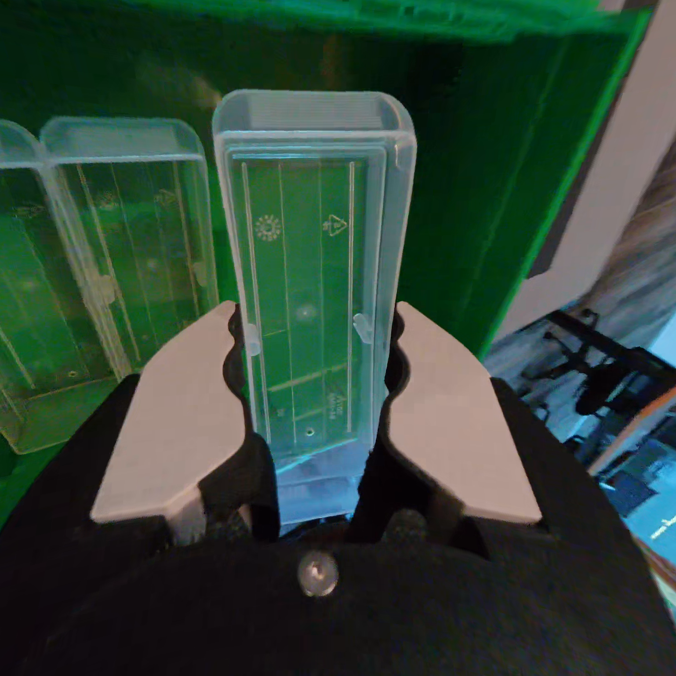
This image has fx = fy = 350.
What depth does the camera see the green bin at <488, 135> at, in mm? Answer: ~200 mm
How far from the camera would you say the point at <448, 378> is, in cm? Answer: ~9.3 cm
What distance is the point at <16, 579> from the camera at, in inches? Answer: ~2.0 in
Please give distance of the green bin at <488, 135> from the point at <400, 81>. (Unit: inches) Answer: ~2.4 in
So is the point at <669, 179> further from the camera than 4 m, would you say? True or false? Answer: false
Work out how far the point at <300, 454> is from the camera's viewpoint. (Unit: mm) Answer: ~167 mm
